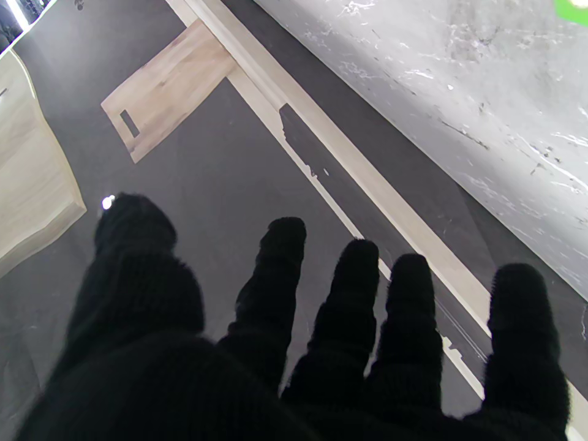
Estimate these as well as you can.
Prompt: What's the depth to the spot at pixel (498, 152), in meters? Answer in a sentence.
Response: In camera coordinates, the spot at pixel (498, 152) has a depth of 0.312 meters.

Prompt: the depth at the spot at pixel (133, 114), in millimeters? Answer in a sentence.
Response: Seen from the camera, the spot at pixel (133, 114) lies at a depth of 712 millimeters.

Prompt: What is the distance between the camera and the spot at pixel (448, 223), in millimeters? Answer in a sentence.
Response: The z-distance from the camera to the spot at pixel (448, 223) is 480 millimeters.

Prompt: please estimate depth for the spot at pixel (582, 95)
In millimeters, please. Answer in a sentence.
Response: Relative to the camera, the spot at pixel (582, 95) sits at a depth of 192 millimeters.

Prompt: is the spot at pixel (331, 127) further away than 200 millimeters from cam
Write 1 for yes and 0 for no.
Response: 1

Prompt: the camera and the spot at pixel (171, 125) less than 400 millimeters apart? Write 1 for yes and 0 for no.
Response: 0

